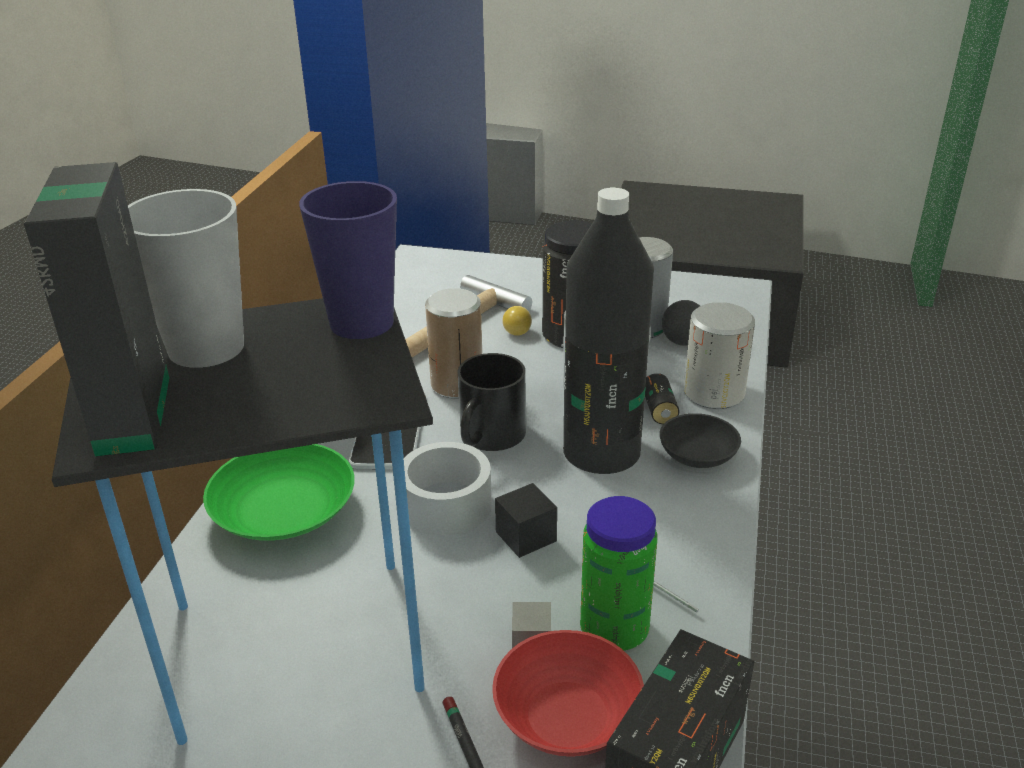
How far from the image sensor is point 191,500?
1283 mm

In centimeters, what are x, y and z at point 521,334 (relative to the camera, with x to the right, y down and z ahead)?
(1.3, -6.6, 134.4)

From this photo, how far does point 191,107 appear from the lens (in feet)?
13.887

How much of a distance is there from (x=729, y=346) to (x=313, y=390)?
1.925 ft

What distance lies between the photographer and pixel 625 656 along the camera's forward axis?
2.762 feet

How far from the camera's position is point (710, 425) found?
1.150 m

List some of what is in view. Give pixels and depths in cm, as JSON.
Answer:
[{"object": "ball", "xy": [517, 320], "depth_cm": 132.8}]

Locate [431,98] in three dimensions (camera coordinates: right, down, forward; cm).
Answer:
(-16.8, -59.5, 208.6)

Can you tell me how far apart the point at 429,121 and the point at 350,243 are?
1.442 m

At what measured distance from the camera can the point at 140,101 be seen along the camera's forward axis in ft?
14.149

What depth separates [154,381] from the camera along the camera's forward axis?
678mm

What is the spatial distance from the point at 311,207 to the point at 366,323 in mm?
96

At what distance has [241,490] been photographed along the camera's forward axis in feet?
3.524

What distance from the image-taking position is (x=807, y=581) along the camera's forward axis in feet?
7.279

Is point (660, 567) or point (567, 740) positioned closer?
point (567, 740)

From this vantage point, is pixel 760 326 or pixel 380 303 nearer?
pixel 380 303

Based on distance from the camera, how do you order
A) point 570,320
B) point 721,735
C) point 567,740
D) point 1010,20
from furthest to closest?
point 1010,20
point 570,320
point 567,740
point 721,735

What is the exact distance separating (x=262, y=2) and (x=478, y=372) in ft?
10.468
